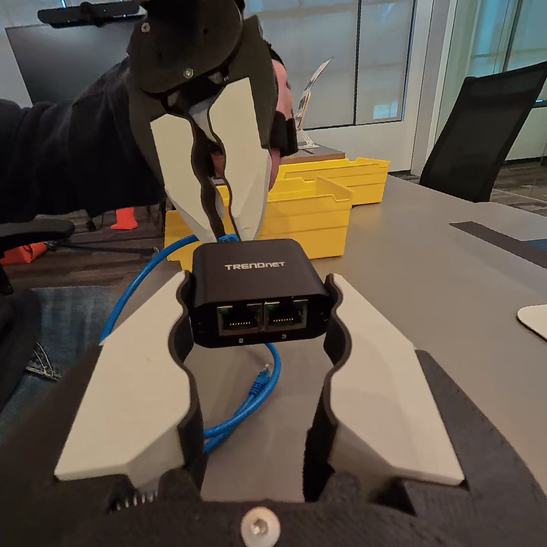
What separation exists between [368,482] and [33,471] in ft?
0.214

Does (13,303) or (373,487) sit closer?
(373,487)

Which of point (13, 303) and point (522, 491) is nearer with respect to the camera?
point (522, 491)

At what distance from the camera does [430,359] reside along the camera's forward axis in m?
0.088

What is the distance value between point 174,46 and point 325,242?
0.367 metres

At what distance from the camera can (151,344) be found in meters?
0.089

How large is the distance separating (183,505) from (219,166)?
234 millimetres

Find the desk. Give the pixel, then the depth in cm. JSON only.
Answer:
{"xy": [457, 339], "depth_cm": 32.4}

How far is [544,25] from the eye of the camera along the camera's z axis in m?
4.748

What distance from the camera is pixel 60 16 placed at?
10.299 ft

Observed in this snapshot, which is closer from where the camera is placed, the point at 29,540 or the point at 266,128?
the point at 29,540

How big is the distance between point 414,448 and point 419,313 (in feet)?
1.111

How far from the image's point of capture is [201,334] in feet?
0.380

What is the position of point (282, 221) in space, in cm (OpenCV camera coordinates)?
(1.2, -7.5, 50.2)

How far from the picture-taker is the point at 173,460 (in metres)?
0.064

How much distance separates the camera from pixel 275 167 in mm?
227

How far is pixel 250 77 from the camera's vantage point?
0.191 meters

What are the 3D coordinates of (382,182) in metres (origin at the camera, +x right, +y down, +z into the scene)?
(0.285, -0.234, 0.901)
